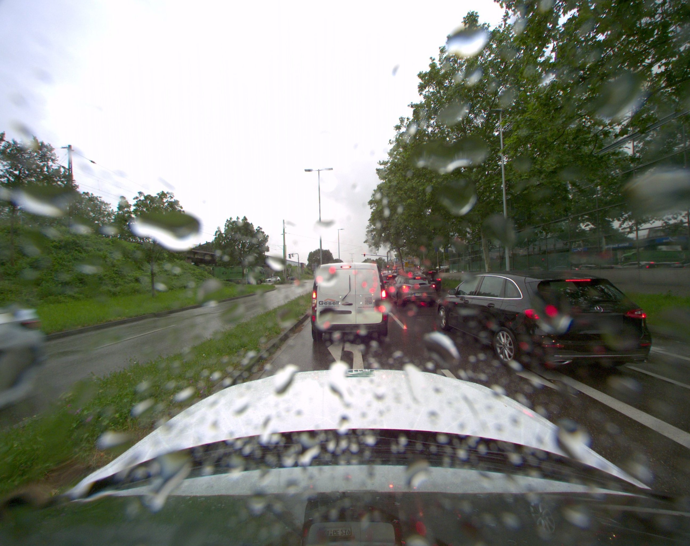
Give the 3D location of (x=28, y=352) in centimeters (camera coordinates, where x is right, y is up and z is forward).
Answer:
(-461, -115, 371)

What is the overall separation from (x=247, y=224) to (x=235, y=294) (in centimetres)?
1246

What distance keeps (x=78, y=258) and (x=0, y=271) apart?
5835mm

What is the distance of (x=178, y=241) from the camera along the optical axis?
20.9 meters

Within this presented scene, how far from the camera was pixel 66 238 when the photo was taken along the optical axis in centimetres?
2240

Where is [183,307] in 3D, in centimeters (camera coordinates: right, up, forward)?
(-949, -203, 1469)

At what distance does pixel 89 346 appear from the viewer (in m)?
4.49

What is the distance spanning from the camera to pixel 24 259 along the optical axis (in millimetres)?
17173

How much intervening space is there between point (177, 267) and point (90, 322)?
3046cm

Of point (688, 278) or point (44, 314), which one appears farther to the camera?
point (688, 278)

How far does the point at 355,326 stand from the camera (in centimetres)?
551

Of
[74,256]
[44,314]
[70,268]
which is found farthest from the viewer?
[74,256]

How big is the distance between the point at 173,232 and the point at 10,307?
15633 mm

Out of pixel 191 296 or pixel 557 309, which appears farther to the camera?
pixel 191 296

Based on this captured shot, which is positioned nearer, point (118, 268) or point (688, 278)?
point (688, 278)

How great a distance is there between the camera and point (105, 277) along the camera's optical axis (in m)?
19.6

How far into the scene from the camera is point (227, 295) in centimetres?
2076

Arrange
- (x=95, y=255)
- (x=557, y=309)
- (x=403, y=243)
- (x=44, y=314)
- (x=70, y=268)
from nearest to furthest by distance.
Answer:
(x=557, y=309) → (x=44, y=314) → (x=70, y=268) → (x=95, y=255) → (x=403, y=243)

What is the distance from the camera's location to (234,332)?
567 centimetres

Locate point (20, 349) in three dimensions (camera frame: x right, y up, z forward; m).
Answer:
(-4.49, -1.05, 3.53)

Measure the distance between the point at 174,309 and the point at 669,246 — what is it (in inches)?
1112

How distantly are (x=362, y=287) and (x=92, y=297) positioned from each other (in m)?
19.6

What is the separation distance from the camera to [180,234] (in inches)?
685
